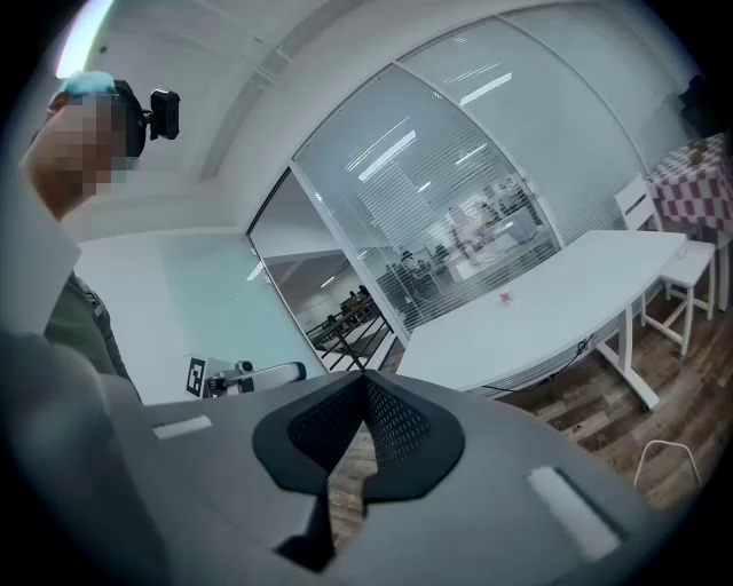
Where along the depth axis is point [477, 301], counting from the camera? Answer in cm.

Approx. 84.0 centimeters.

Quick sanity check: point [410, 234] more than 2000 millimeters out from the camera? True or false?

False.

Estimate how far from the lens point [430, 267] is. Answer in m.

Approx. 0.958 meters.

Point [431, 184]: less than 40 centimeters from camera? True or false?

False.

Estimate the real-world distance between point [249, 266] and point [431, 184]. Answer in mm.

Approx. 1643 millimeters.

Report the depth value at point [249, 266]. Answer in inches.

Approx. 57.0 inches.

